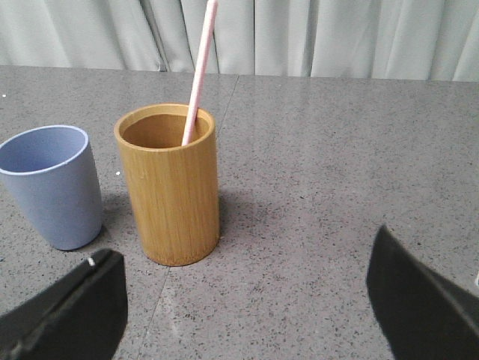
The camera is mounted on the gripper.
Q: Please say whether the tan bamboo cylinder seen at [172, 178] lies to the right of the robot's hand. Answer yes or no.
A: no
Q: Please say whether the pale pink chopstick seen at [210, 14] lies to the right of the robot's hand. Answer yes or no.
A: no
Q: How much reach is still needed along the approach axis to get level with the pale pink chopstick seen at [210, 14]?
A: Around 22.0 cm forward.
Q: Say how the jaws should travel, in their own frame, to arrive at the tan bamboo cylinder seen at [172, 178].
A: It's 5.5 cm left, 3.5 cm down and 16.9 cm forward in the gripper's frame.
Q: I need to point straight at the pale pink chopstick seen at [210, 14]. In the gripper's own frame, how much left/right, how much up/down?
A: Go 2.5 cm left and 8.4 cm up.
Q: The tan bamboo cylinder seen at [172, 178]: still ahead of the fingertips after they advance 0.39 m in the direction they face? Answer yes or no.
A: no
